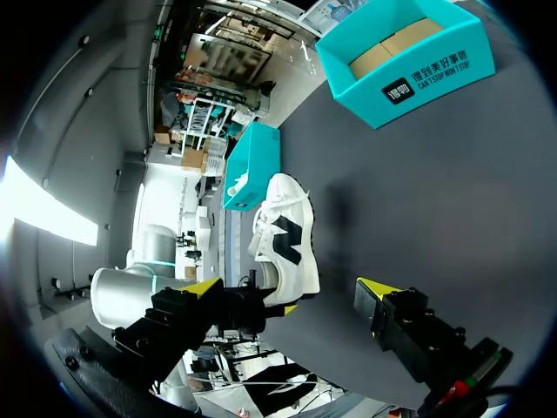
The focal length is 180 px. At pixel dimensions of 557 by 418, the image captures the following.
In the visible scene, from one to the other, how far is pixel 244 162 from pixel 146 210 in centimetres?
437.1

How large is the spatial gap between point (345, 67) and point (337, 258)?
548 millimetres

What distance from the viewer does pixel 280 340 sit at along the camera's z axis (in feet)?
1.945

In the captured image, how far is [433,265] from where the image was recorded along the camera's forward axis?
236mm

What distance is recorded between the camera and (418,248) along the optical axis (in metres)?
0.267

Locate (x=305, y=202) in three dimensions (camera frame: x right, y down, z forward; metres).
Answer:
(0.032, -0.025, 0.378)

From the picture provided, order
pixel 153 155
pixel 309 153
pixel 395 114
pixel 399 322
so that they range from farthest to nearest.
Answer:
pixel 153 155 > pixel 309 153 > pixel 395 114 > pixel 399 322

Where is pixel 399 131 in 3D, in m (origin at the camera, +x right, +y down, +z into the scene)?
(0.232, -0.178, 0.312)

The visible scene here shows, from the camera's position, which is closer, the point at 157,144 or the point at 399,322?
the point at 399,322

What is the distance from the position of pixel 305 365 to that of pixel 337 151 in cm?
67.8

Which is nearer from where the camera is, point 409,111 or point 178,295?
point 178,295

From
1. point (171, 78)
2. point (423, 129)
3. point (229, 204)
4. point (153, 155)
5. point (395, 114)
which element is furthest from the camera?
point (153, 155)

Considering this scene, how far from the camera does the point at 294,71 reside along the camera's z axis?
2395 mm

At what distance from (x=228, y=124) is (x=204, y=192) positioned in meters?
1.623

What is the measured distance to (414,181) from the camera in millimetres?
285

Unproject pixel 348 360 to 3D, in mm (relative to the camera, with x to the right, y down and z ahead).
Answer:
(146, 370, 334)

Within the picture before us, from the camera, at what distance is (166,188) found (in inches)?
158.15

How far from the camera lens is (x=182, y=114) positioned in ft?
9.331

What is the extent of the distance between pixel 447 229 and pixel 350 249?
22.7cm

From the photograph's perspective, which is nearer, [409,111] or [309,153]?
[409,111]

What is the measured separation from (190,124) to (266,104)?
1720mm

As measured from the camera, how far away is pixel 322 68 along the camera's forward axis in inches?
70.42

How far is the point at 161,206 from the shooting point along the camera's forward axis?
3.879 m
